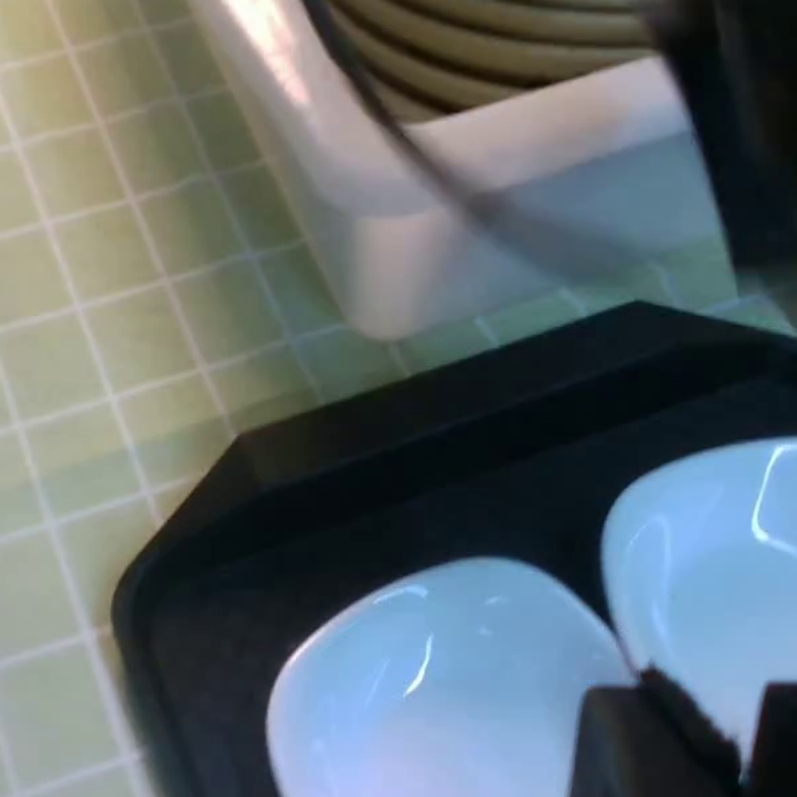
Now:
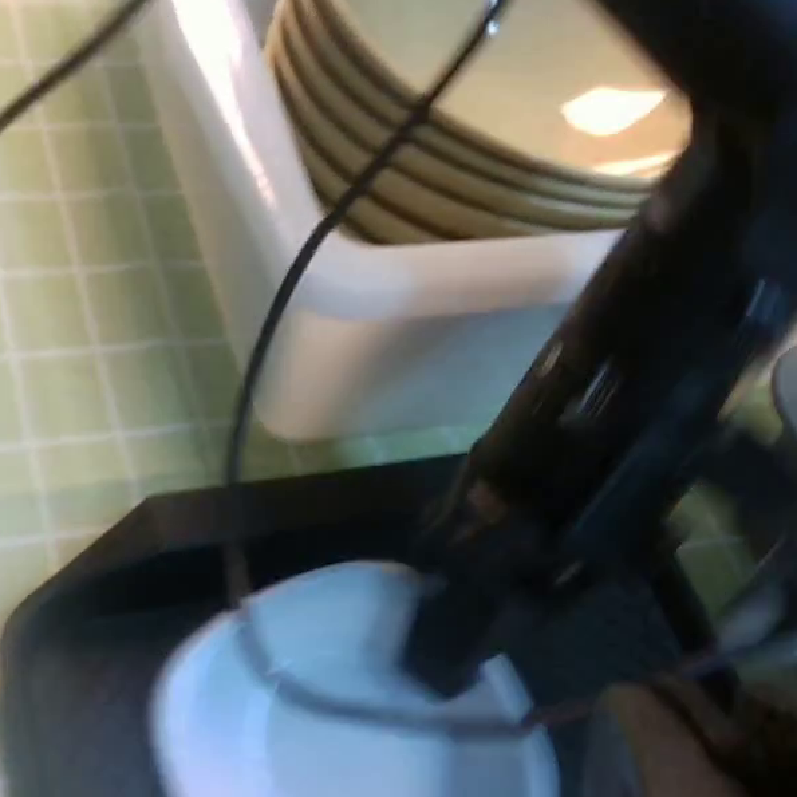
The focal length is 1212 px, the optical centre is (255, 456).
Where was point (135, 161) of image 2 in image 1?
[172, 65]
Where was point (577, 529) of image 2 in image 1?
moved
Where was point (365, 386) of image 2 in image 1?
[450, 269]
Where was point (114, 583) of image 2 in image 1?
[218, 531]
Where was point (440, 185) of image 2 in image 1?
[491, 30]
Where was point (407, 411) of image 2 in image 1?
[506, 284]
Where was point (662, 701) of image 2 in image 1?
on the gripper
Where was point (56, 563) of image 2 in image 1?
[158, 518]
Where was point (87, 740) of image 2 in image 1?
[219, 697]
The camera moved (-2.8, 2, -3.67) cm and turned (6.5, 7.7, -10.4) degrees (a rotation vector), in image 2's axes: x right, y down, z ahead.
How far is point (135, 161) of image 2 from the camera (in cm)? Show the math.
In image 1: (172, 65)
Lens distortion: small
Corrected for the turn = (172, 65) rotated by (-6.5, -7.7, 10.4) degrees = (71, 184)
Parallax in x = 71 - 135 = -64 px
Pixels from centre = 71 - 255 = -184 px
Depth = (focal length * move right - pixels from centre * move ahead) / parallax = (1212 * (-2.8) - (-184) * (-3.67)) / (-64) = (-3393.6 - 675.28) / (-64) = -4068.88 / (-64) = 63.6 cm
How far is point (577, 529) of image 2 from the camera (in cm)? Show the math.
In image 1: it moved, so can't triangulate
Estimated depth ~ 37.3 cm
